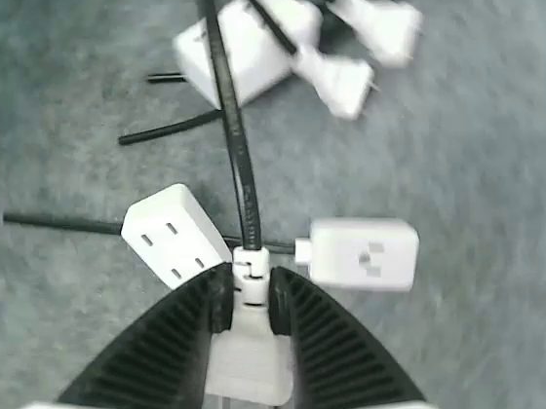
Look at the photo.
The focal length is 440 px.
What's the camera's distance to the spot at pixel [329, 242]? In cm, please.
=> 21.4 centimeters
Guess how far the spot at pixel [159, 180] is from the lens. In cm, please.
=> 21.0 centimeters
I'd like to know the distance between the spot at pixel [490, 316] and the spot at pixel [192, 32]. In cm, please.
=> 22.9 centimeters
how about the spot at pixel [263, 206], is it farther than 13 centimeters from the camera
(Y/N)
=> Y
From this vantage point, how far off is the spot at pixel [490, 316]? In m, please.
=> 0.266 meters
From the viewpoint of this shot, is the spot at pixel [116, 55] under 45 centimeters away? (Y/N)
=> Y
